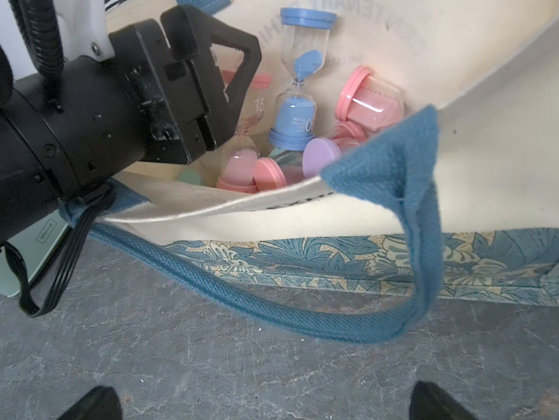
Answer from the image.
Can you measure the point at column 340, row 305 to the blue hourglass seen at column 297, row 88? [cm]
18.9
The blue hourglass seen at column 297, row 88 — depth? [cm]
28.3
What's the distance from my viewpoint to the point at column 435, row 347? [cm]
24.9
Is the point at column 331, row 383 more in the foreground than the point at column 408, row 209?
no
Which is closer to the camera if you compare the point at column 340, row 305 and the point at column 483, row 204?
point at column 483, row 204
